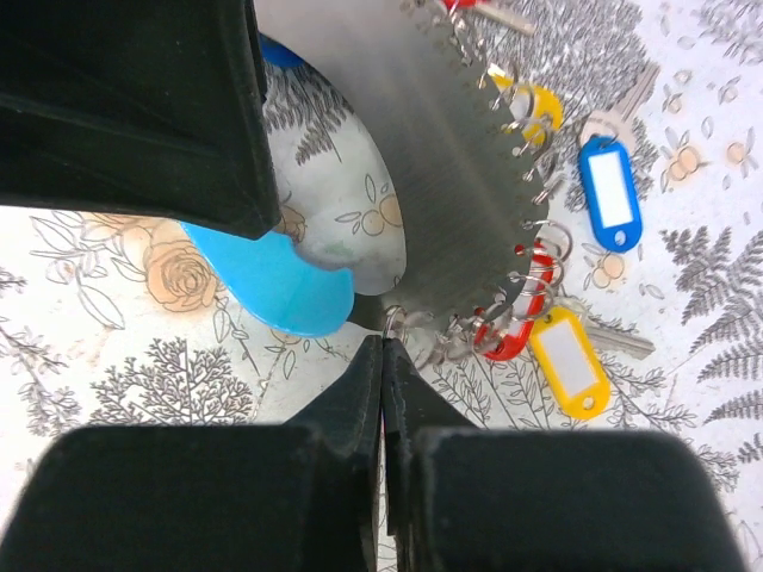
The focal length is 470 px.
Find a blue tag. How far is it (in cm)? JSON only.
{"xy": [605, 163], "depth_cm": 19.2}
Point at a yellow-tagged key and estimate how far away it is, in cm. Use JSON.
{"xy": [576, 375], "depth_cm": 18.6}
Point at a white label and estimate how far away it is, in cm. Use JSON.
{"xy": [610, 190], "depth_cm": 19.2}
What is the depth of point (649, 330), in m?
0.20
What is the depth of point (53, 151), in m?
0.09
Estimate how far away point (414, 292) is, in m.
0.17
